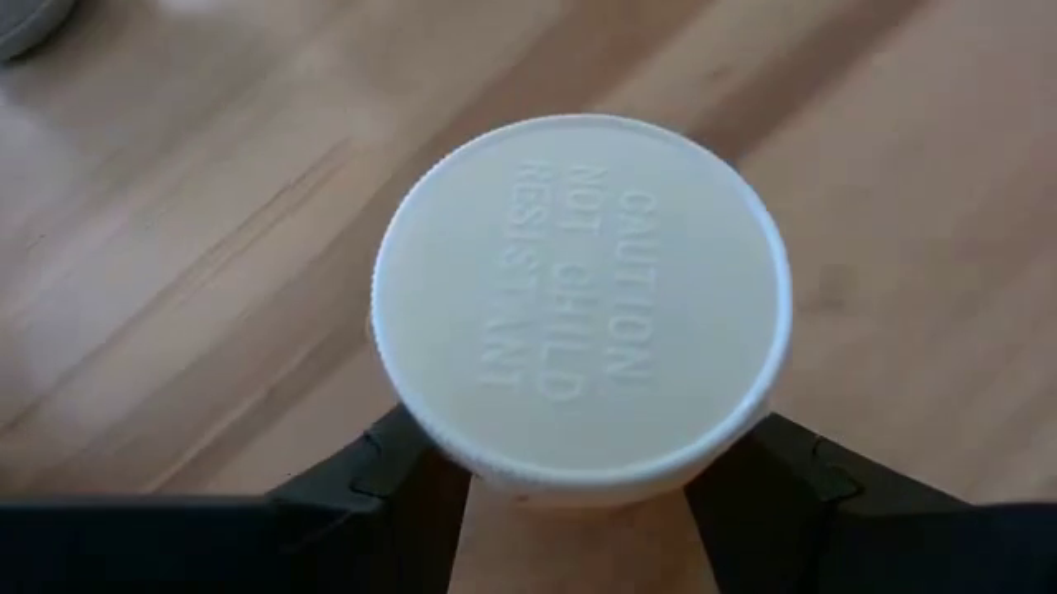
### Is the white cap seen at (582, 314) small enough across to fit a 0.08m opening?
yes

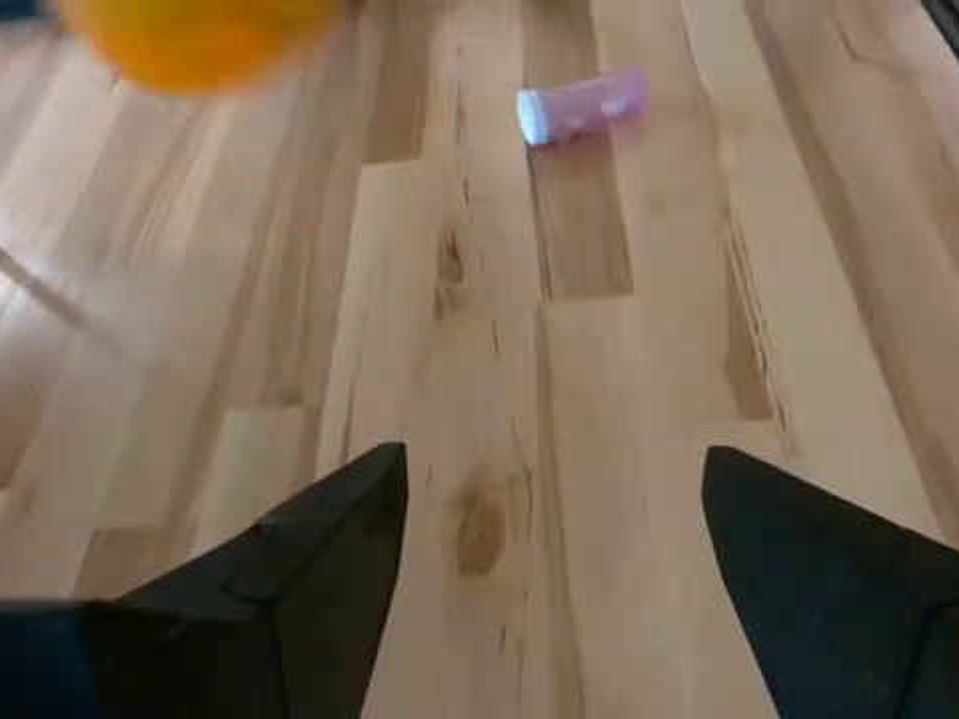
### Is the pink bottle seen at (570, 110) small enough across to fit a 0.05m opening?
yes

